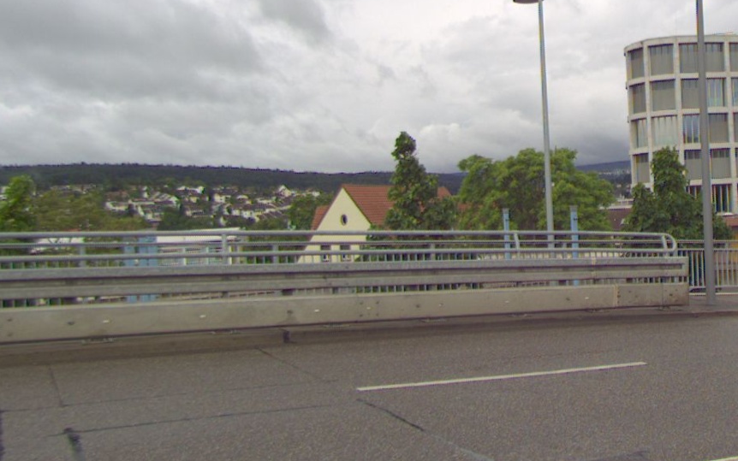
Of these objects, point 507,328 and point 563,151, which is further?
point 563,151

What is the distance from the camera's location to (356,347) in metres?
11.1

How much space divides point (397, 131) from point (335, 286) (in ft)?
14.7

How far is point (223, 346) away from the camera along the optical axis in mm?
10356

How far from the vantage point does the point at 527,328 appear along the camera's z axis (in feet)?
37.9

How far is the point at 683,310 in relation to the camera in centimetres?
1237

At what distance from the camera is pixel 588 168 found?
63745 millimetres

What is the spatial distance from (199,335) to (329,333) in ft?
4.82

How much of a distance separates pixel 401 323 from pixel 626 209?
305 inches

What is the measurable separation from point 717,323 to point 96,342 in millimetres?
7519

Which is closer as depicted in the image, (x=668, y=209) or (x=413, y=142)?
(x=413, y=142)

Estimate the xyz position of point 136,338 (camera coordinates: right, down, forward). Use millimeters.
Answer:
(-2461, 1124, 10079)

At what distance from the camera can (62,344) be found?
987 centimetres

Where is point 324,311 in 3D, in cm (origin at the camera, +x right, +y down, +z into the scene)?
(-51, 97, 1094)

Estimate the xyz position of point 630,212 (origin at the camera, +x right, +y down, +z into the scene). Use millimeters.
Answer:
(5410, -347, 16938)

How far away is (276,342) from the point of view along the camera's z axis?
34.4ft

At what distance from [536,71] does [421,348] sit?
22.8 ft

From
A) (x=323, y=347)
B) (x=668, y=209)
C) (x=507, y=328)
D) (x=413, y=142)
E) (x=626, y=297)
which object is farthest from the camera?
(x=668, y=209)

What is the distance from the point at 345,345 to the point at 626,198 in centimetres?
834

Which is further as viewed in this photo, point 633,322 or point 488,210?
point 488,210

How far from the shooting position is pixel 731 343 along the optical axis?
356 inches

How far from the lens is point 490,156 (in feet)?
204

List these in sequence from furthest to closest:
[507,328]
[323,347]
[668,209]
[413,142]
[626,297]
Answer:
[668,209], [413,142], [626,297], [507,328], [323,347]
